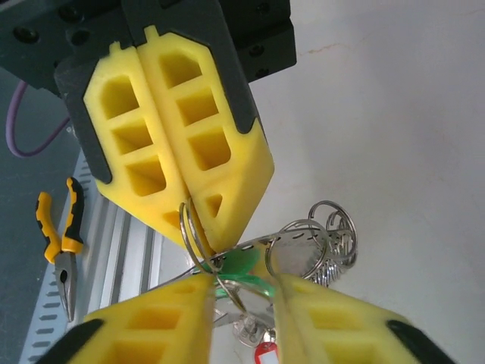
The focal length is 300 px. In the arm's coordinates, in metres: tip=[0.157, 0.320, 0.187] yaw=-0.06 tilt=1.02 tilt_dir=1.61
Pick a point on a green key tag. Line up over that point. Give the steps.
Green key tag: at (244, 278)
Where the gripper would land: (245, 289)
Offset right in the image ≈ -0.001 m
Offset up in the image ≈ 0.004 m
Image right, in the arm's axes = (cos(yaw), sin(yaw)) = (cos(-0.06), sin(-0.06)) = (0.998, -0.060)
Image up, in the arm's axes = (-sin(yaw), cos(yaw)) = (0.060, 0.998)
Move = offset right * image right + offset up * image up = -0.001 * (0.998, -0.060) + 0.004 * (0.060, 0.998) = (-0.001, 0.004) m
Target = tip + move = (0.157, 0.320) + (-0.001, 0.004) = (0.156, 0.324) m
Length of the move = sqrt((-0.001)^2 + 0.004^2) = 0.004 m
Lined up to begin with (within 0.02 m)? 0.004 < 0.02, so yes
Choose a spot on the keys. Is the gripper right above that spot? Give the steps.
Keys: at (250, 332)
Where the gripper would land: (245, 289)
Offset right in the image ≈ -0.022 m
Offset up in the image ≈ 0.002 m
Image right, in the arm's axes = (cos(yaw), sin(yaw)) = (cos(-0.06), sin(-0.06)) = (0.998, -0.060)
Image up, in the arm's axes = (-sin(yaw), cos(yaw)) = (0.060, 0.998)
Move = offset right * image right + offset up * image up = -0.022 * (0.998, -0.060) + 0.002 * (0.060, 0.998) = (-0.022, 0.003) m
Target = tip + move = (0.157, 0.320) + (-0.022, 0.003) = (0.135, 0.323) m
Length of the move = sqrt((-0.022)^2 + 0.003^2) = 0.022 m
Lined up (within 0.02 m)? 0.022 >= 0.02, so no
